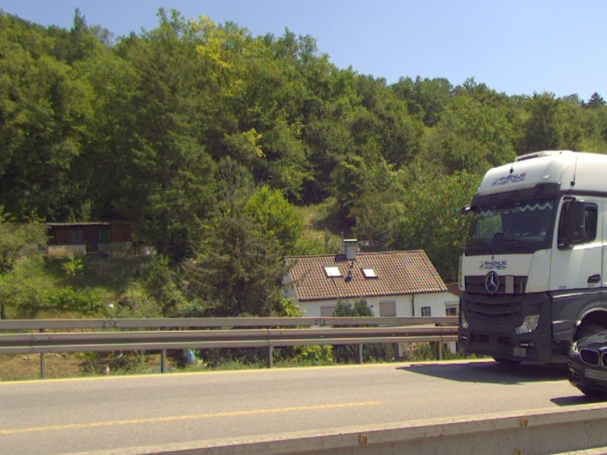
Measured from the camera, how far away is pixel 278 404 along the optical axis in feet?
27.1

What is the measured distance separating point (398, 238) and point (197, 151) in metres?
19.0

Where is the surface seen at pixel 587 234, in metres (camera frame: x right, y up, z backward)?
(5.05, -0.10, -11.61)

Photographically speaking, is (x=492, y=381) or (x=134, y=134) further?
(x=134, y=134)

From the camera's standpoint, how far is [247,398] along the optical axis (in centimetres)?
858

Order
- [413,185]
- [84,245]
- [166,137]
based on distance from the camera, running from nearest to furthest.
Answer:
[166,137]
[84,245]
[413,185]

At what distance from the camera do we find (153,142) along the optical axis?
2283 inches

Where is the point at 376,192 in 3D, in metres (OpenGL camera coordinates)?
(7.44, 3.37, -68.42)

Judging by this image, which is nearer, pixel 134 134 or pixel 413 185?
pixel 134 134

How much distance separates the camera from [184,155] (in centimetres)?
5809

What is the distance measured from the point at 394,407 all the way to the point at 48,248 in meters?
56.2

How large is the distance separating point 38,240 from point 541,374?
55.1 m

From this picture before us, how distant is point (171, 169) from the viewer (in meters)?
69.1

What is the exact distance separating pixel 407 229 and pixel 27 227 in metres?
31.6

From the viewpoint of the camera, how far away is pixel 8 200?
65288 millimetres

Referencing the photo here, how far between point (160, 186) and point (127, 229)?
7.82 metres

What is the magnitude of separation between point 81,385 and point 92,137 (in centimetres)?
6641

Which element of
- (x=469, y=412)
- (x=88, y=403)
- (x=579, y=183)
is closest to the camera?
(x=469, y=412)

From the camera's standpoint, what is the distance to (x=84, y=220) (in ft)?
200

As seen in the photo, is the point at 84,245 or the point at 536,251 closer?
the point at 536,251

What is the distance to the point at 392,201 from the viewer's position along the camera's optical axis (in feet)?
219

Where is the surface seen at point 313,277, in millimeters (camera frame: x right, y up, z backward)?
(772, -3311, -46658)

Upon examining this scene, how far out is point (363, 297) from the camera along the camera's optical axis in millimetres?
38185
